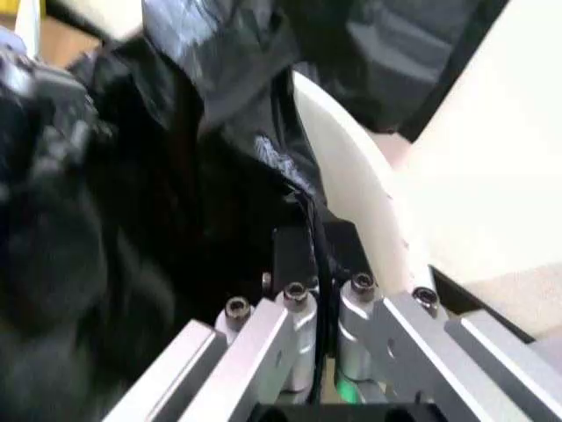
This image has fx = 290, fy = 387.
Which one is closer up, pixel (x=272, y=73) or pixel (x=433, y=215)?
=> pixel (x=272, y=73)
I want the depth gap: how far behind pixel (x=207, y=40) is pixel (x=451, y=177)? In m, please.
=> 0.261 m
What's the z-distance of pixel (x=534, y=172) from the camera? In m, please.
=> 0.370 m
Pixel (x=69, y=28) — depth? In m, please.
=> 0.499 m
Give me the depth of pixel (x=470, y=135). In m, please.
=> 0.376 m
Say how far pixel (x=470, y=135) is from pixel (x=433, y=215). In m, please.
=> 0.118 m
